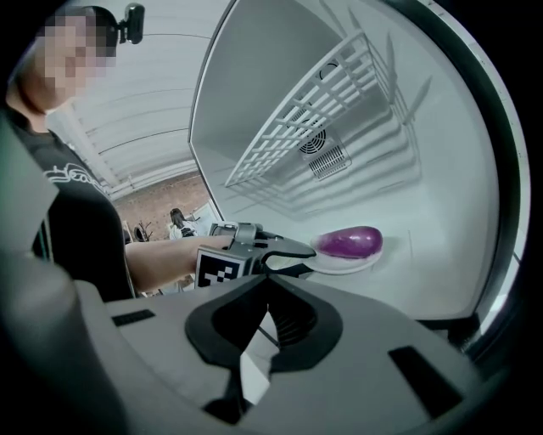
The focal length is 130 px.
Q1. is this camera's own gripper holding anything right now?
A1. No, nothing visible in its jaws

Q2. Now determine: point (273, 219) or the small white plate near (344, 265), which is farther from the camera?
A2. Point (273, 219)

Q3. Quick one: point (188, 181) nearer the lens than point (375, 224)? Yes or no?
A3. No

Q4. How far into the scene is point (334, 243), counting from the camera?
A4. 19.8 centimetres

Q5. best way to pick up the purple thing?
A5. Grip it gently around the middle, since its surface looks smooth and could slip or roll.

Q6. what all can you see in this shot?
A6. A person with a head-mounted camera, a second gripper with a black and white marker, a white rack, and a shiny purple item on a white plate inside a white compartment.

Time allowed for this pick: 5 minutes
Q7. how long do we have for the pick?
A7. 5 minutes

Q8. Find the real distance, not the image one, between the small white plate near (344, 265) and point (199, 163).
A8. 39.6 centimetres

